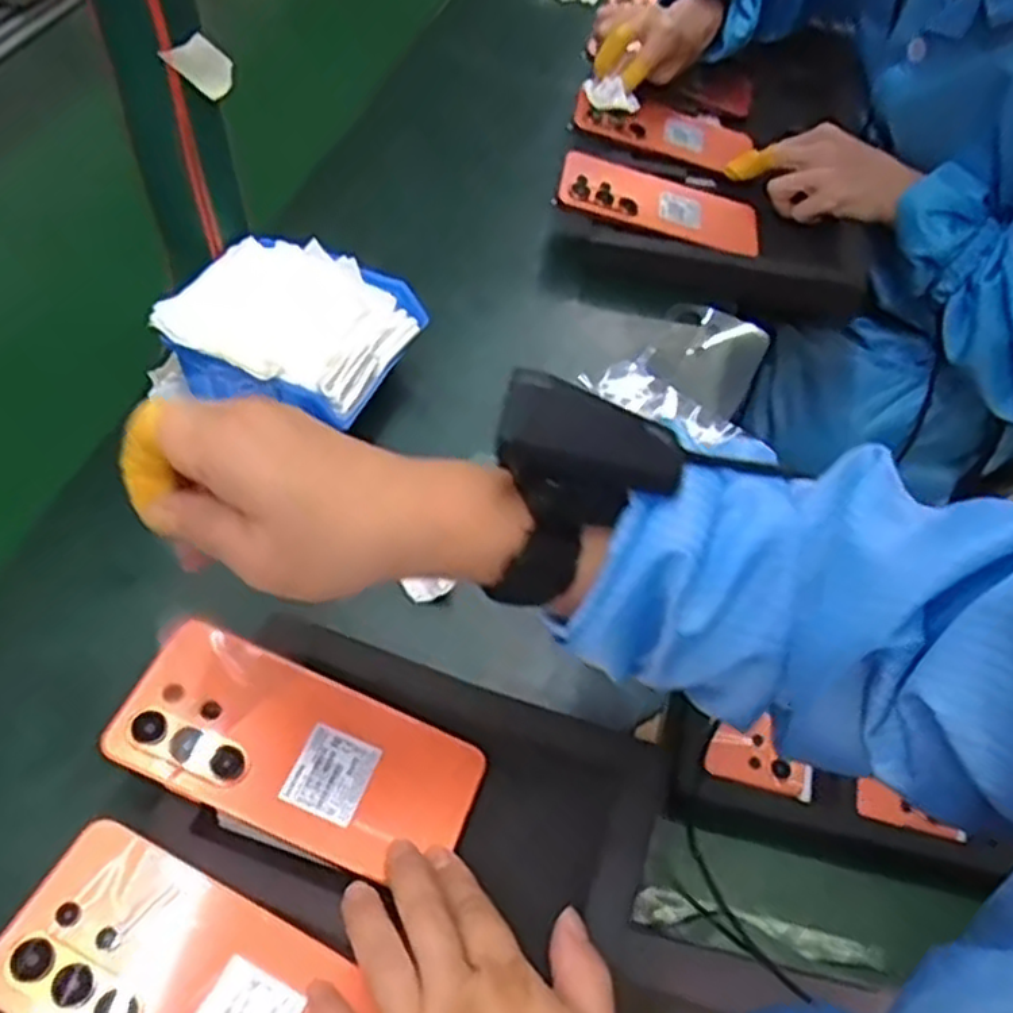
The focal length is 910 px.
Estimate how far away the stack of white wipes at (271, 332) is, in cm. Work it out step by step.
Edge pixels: (155, 303), (398, 356)
Physical size parallel to the image plane ≈ 16.5 cm
Size in pixels = √((398 - 155)² + (356 - 303)²) = 249 px
Depth = focal length × physical size / size in pixels = 910 × 16.5 / 249 = 60.3 cm
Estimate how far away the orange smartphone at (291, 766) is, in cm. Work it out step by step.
Edge pixels: (138, 683), (461, 834)
Physical size parallel to the image plane ≈ 17.0 cm
Size in pixels = √((461 - 138)² + (834 - 683)²) = 357 px
Depth = focal length × physical size / size in pixels = 910 × 17.0 / 357 = 43.3 cm
